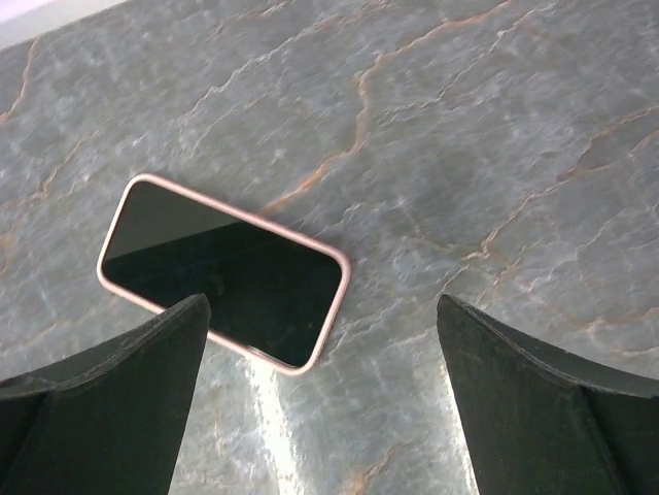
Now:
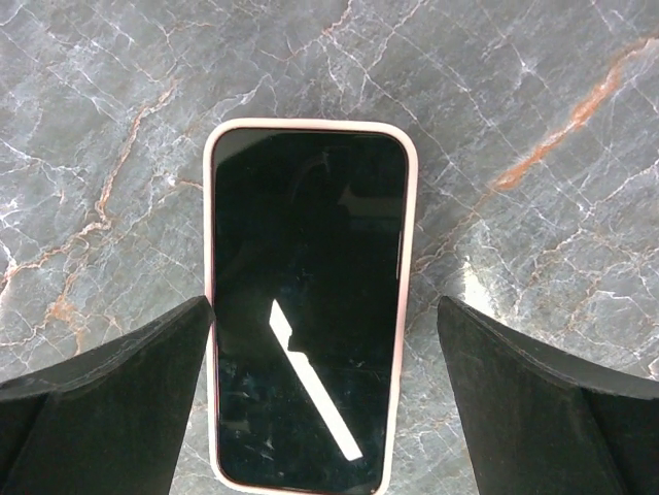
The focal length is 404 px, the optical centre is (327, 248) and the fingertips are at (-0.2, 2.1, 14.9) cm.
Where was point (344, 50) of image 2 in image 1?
[189, 127]
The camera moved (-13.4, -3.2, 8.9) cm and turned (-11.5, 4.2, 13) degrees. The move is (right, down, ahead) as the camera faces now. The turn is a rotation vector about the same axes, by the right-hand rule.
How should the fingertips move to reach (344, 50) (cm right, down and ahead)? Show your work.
Match in image 1: (189, 127)
Lens distortion: small
Without the rotation = (189, 127) rotated by (11.5, -4.2, -13) degrees = (106, 70)
Shift in x = 106 - 344 = -238 px
Pixels from centre = 106 - 327 = -221 px
Depth = (focal length * move right - pixels from centre * move ahead) / shift = (404 * (-13.4) - (-221) * 8.9) / (-238) = (-5413.6 - (-1966.9)) / (-238) = -3446.7 / (-238) = 14.5 cm
Right of the camera = (x - centre x) * depth / focal length = (344 - 327) * 14.5 / 404 = 0.6 cm
Down from the camera = (y - centre y) * depth / focal length = (50 - 248) * 14.5 / 404 = -7.1 cm
Offset = (right, down, depth) - fingertips = (0.6, -7.1, 14.5) - (-0.2, 2.1, 14.9) = (0.8, -9.2, -0.4) cm
Between the fingers? no
